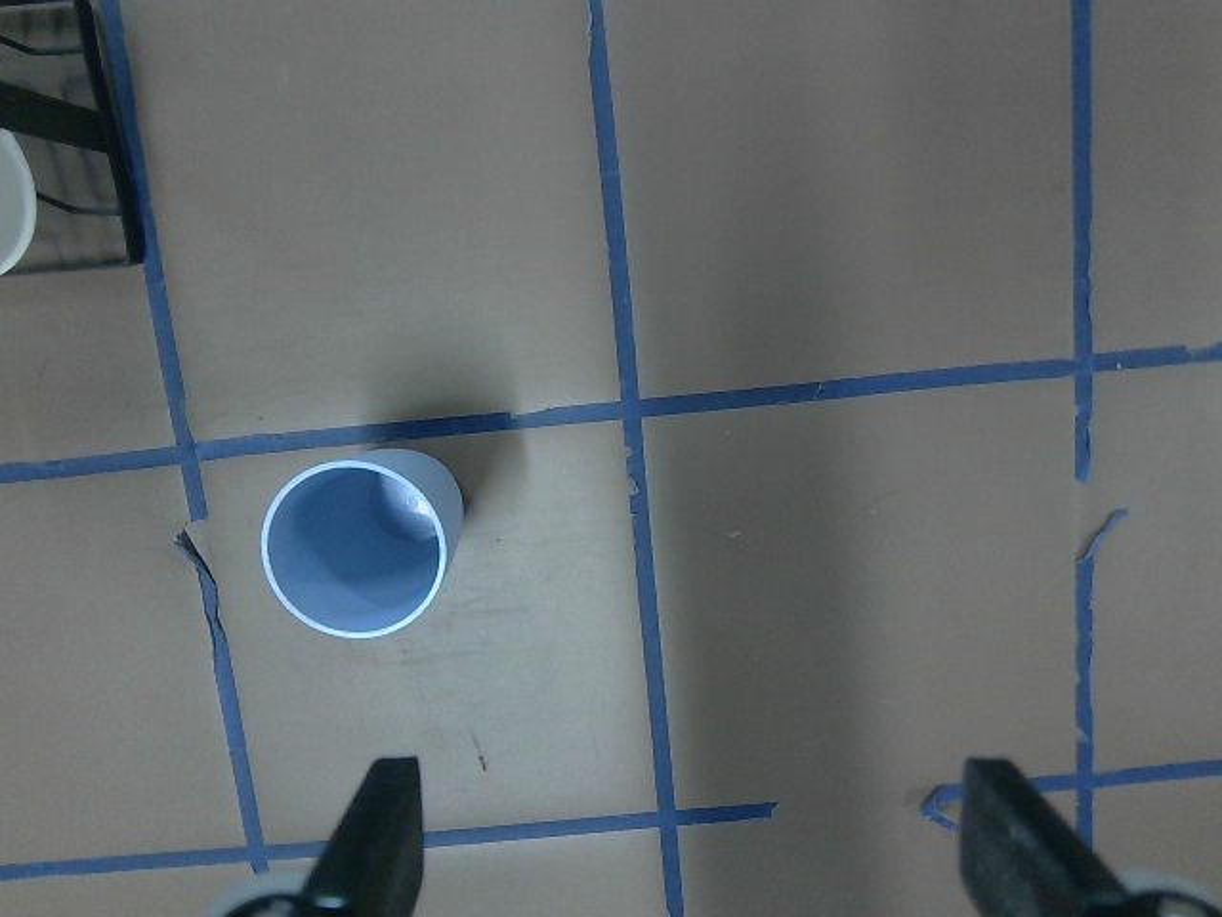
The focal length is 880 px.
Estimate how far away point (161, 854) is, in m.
0.518
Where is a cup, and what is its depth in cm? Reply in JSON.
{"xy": [358, 543], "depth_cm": 46.1}
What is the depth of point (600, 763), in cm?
50.8
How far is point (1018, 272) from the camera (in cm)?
45.9
